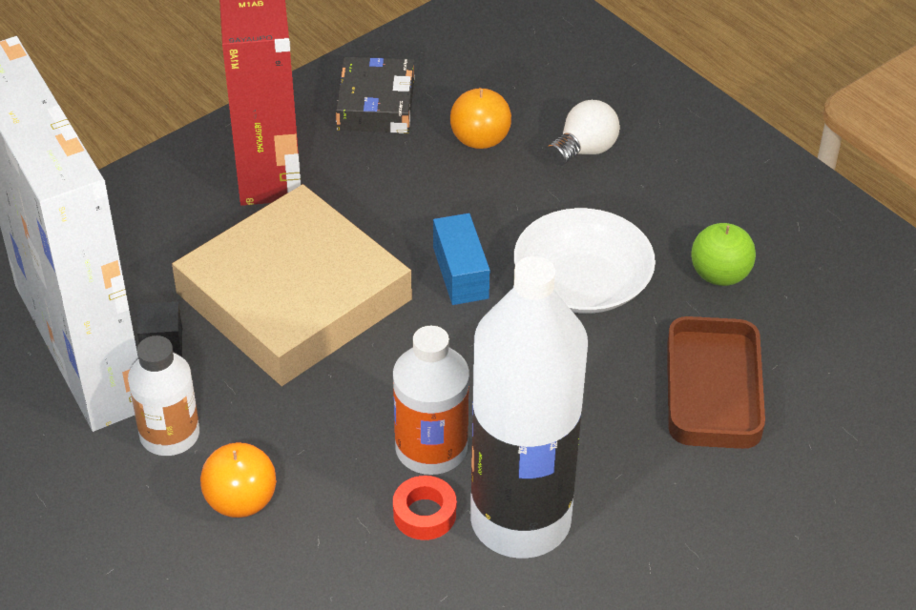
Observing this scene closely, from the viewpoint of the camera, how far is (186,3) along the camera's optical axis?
342.5 centimetres

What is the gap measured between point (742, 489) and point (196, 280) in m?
0.543

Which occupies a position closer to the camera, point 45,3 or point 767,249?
point 767,249

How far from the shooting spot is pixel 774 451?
1.614m

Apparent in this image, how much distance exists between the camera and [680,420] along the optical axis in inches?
64.29

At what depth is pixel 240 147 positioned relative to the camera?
176.3cm

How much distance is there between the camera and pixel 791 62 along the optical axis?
3.321m

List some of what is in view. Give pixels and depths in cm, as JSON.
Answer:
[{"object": "box", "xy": [63, 242], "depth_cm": 144.9}, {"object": "bottle", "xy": [431, 404], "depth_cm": 152.1}]

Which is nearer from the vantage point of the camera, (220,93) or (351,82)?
(351,82)

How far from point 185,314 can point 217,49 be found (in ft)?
5.559

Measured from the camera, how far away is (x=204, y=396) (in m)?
1.652

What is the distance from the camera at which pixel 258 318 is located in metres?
1.660

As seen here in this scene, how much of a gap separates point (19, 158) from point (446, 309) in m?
0.462

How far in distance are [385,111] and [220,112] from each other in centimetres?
18.3

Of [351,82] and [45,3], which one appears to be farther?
[45,3]

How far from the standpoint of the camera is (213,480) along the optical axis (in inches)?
60.00

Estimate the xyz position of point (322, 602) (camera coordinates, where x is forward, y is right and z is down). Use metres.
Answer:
(1.502, -0.114, 0.250)

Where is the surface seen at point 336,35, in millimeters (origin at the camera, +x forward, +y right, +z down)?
(3363, -228, -506)
